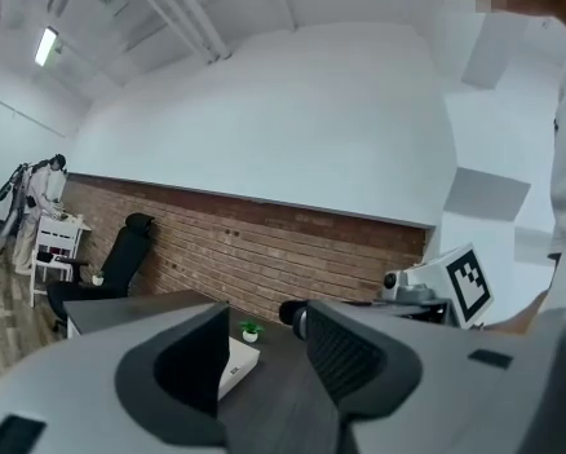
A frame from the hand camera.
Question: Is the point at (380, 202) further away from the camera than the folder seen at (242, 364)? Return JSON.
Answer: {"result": true}

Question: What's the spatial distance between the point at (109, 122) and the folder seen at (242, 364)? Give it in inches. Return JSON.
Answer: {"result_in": 134.9}

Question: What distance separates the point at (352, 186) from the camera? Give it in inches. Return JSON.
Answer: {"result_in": 36.9}

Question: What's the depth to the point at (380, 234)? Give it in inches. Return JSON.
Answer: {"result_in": 38.7}

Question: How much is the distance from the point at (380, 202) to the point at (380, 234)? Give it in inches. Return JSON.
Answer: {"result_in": 7.5}

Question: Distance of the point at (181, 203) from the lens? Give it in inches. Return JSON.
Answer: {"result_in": 55.3}

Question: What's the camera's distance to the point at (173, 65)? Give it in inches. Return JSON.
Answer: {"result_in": 67.7}

